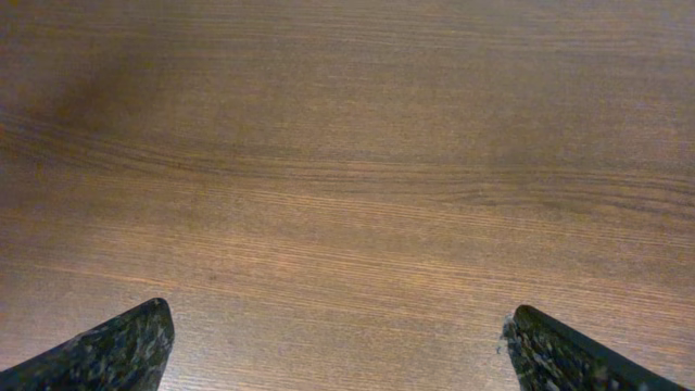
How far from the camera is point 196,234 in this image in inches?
12.86

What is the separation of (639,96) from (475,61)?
0.155 m

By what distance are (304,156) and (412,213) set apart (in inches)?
4.59

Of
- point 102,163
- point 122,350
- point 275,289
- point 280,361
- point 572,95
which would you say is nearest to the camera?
point 122,350

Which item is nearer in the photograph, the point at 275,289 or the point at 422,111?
the point at 275,289

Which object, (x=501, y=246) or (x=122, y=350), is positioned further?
(x=501, y=246)

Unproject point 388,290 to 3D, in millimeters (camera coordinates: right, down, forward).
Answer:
(33, 78, 293)

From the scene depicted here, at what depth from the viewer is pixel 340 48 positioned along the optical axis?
38.6 cm

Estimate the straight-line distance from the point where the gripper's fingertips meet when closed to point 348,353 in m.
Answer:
0.205

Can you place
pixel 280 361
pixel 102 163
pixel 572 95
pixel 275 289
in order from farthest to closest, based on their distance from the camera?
pixel 102 163 → pixel 572 95 → pixel 275 289 → pixel 280 361

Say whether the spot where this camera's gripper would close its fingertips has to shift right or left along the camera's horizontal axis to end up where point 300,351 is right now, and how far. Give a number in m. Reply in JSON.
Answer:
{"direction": "left", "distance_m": 0.038}

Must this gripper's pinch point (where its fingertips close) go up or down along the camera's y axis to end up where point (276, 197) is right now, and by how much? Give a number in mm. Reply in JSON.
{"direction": "up", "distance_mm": 33}

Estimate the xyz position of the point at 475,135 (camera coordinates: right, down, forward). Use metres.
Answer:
(0.120, -0.058, 0.333)

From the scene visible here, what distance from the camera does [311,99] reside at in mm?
366

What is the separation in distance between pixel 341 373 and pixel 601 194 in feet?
0.870

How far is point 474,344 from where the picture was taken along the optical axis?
0.272 meters

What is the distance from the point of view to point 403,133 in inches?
13.46

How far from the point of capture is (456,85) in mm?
355

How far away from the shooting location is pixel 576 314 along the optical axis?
10.71 inches

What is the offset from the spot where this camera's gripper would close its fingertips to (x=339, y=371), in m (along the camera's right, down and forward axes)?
(-0.006, 0.104, 0.180)

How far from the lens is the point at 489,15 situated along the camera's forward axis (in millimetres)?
381

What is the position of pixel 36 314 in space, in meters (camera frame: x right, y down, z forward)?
(-0.281, 0.107, 0.315)

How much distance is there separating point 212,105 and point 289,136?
97 mm

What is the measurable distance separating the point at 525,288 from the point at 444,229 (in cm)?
7.8

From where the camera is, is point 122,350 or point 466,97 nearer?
point 122,350

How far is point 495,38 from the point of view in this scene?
0.370 metres

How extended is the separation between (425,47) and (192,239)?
305 mm
